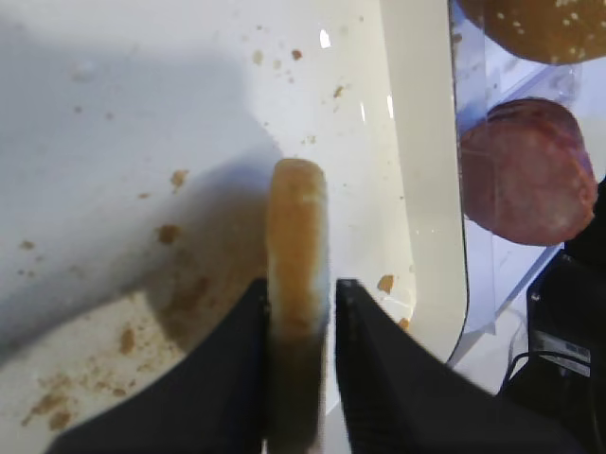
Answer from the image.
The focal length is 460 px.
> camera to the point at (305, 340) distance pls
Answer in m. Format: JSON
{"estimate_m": 0.098}
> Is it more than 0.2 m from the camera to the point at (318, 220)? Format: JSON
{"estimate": false}
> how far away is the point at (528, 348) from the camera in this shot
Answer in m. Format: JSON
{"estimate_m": 0.478}
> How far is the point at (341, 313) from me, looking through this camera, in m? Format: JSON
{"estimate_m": 0.105}
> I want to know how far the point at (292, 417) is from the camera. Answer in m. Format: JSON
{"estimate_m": 0.103}
